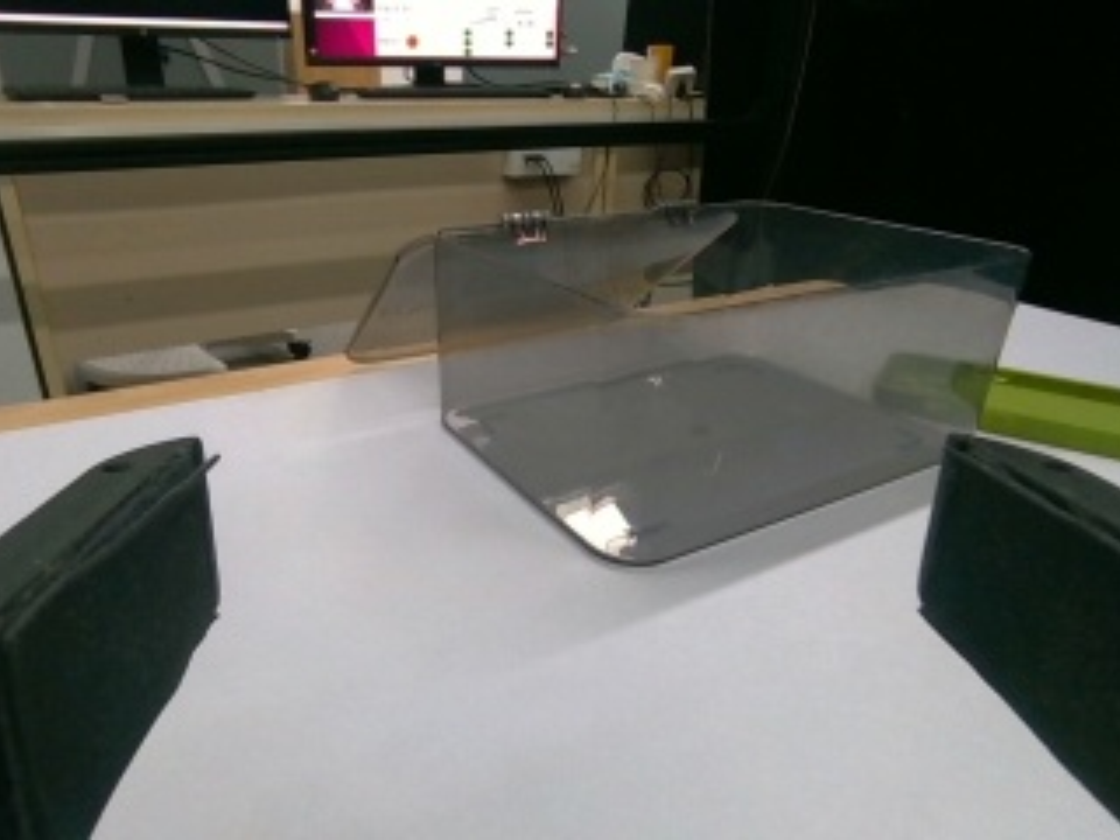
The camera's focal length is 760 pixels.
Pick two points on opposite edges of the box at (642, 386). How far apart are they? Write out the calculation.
Actual span ≈ 25.6 cm
Endpoints: (441, 401), (996, 360)
Apparent span = √((996 - 441)² + (401 - 360)²) = 557 px
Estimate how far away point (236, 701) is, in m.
0.22
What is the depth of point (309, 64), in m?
1.69
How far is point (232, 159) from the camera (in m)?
1.05
